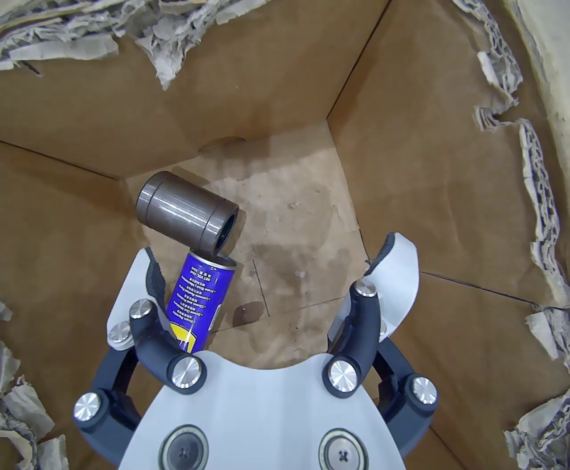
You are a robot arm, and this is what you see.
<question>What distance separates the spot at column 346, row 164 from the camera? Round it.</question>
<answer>8 inches</answer>
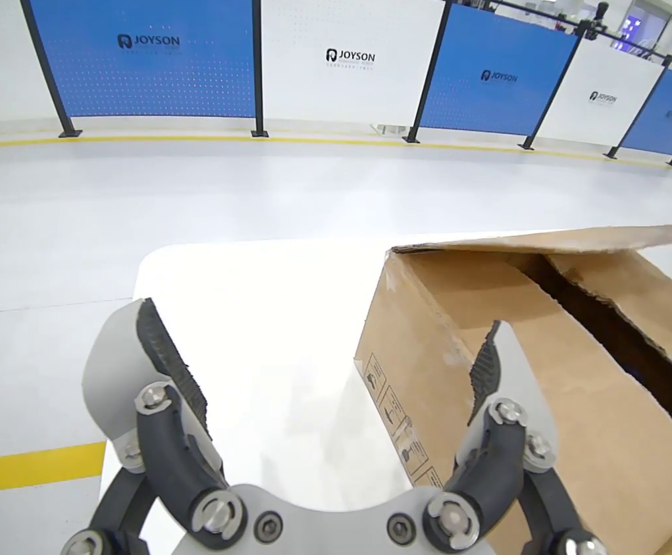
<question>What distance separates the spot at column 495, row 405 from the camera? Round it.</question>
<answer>3 inches</answer>
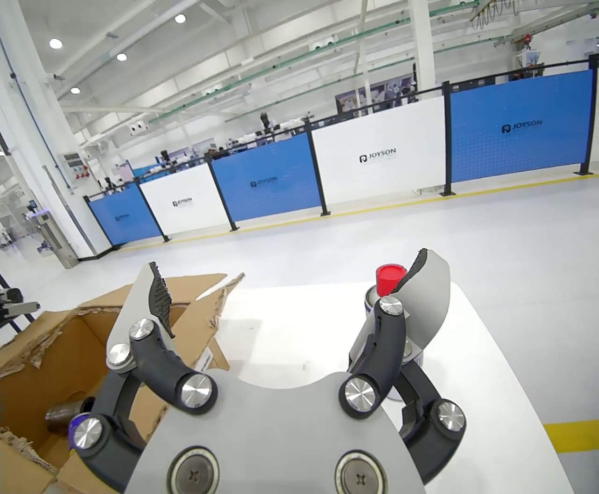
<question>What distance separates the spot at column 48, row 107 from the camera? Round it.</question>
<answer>130 inches</answer>
